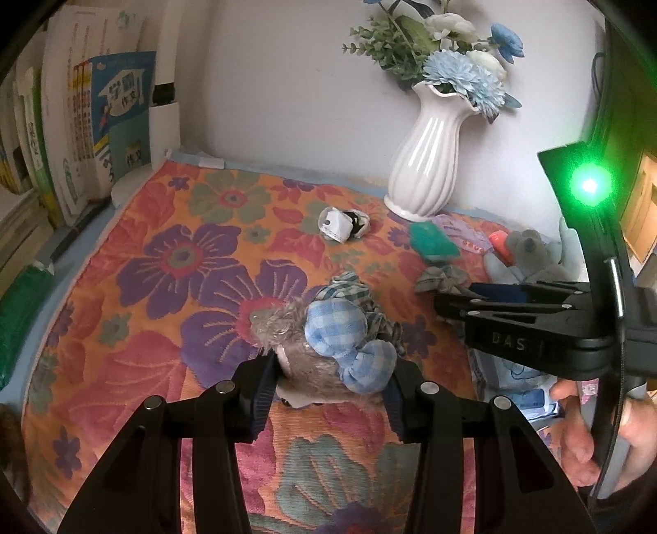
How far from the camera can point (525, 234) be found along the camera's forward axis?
235 millimetres

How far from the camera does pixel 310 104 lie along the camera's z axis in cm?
30.9

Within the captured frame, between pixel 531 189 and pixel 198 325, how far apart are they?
0.612 metres

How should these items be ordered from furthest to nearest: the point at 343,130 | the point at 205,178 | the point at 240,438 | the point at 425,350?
the point at 343,130 > the point at 205,178 > the point at 425,350 > the point at 240,438

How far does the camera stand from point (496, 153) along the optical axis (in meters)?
0.343

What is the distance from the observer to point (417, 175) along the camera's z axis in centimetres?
25.8

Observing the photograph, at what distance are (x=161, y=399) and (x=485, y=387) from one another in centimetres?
18.4

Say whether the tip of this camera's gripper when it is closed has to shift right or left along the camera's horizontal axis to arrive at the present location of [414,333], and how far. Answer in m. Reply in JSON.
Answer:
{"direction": "right", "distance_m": 0.067}

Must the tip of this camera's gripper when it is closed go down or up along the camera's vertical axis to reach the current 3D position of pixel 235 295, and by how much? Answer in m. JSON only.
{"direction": "up", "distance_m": 0.020}

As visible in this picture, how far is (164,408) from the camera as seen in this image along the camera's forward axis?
0.060 metres

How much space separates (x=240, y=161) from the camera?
0.363m

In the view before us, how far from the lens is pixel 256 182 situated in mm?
288

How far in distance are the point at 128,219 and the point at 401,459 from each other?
301 millimetres

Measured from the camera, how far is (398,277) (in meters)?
0.219

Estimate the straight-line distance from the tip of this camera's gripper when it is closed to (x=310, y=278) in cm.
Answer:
7.4

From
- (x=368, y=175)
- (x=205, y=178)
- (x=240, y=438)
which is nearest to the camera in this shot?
(x=240, y=438)

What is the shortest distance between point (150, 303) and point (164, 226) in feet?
0.317

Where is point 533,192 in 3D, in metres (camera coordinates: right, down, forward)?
(0.453, -0.179, 0.387)

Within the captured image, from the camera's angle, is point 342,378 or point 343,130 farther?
point 343,130

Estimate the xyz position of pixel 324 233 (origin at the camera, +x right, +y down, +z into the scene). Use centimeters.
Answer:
(0.0, -3.8, 22.5)

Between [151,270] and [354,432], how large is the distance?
0.611 ft

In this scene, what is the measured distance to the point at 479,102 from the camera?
0.187 metres

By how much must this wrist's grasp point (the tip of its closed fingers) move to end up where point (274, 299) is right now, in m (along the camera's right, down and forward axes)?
(-0.035, -0.017, 0.045)

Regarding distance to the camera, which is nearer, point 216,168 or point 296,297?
point 296,297

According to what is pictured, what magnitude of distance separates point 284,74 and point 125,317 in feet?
1.162

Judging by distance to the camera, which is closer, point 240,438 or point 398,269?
point 240,438

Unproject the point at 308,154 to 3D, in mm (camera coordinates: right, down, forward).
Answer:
(-24, -188, 363)
